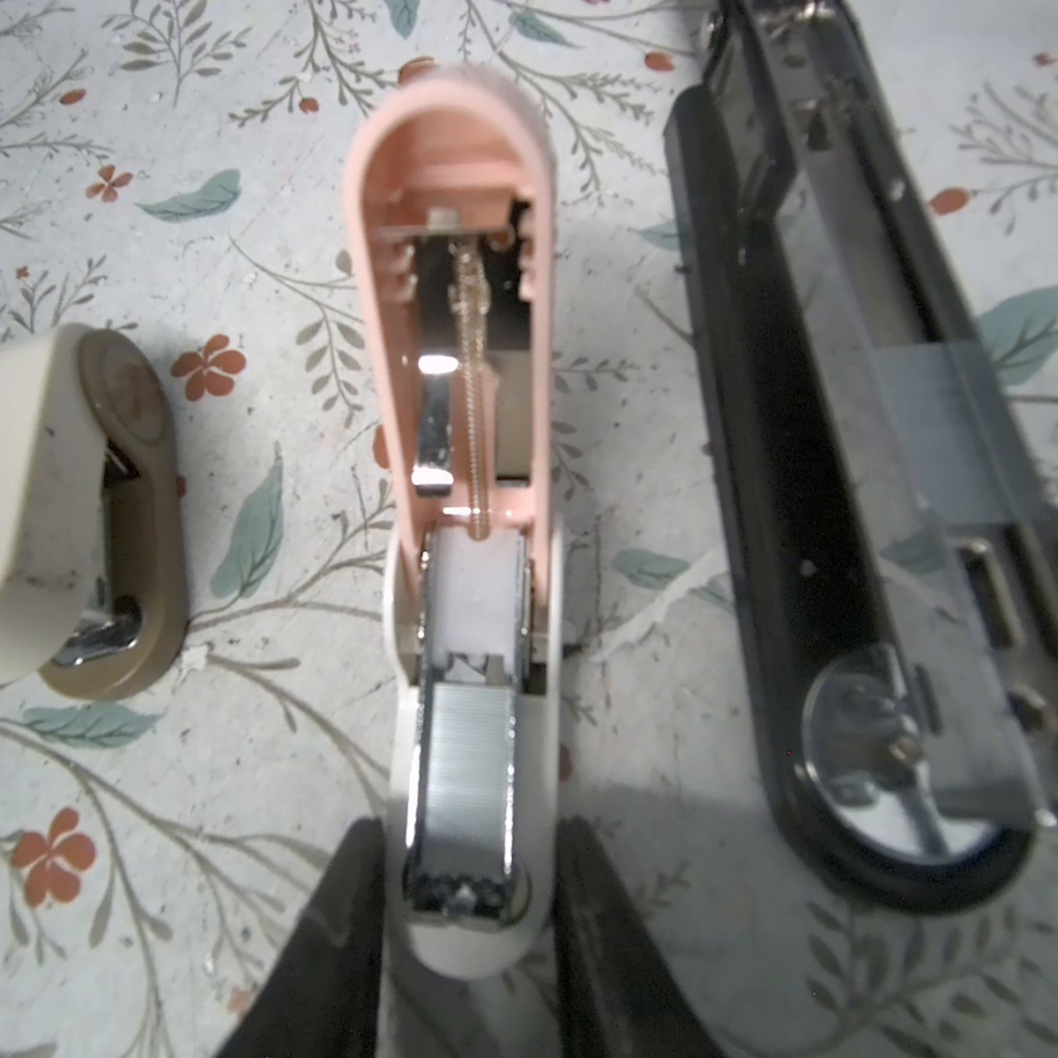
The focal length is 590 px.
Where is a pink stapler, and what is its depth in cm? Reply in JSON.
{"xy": [447, 170], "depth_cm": 6.2}
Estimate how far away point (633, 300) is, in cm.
12.9
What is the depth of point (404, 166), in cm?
6.1
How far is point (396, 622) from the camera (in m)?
0.090
